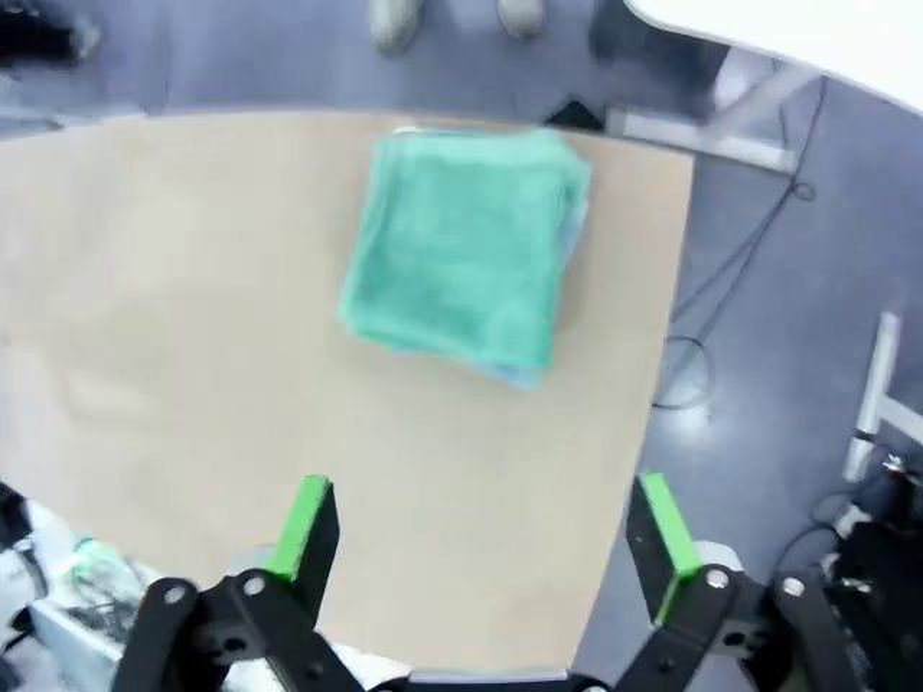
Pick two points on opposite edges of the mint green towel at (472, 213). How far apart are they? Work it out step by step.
Physical span ≈ 17.8 cm
Endpoints: (441, 355), (490, 133)
Apparent span = sqrt((490 - 441)^2 + (355 - 133)^2) = 227 px
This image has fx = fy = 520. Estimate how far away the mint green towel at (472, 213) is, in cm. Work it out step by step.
Depth = focal length * physical span / apparent span = 520 * 17.8 / 227 = 40.8 cm
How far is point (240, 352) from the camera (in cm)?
50.7
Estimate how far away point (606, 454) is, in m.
0.462
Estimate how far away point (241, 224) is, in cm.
47.7
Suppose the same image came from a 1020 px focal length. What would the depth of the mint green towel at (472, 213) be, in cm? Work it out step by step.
Depth = focal length * physical span / apparent span = 1020 * 17.8 / 227 = 80.0 cm
